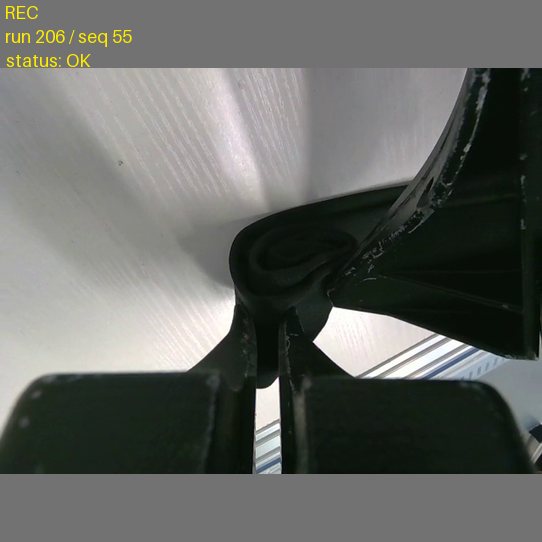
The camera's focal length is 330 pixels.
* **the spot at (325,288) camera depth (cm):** 15
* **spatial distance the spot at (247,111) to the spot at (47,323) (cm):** 13
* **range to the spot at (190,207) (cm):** 15
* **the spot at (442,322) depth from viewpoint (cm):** 12
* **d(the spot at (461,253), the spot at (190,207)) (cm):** 11
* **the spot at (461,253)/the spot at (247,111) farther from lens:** spot at (247,111)
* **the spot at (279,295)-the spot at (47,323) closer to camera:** spot at (279,295)
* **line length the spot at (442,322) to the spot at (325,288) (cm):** 5
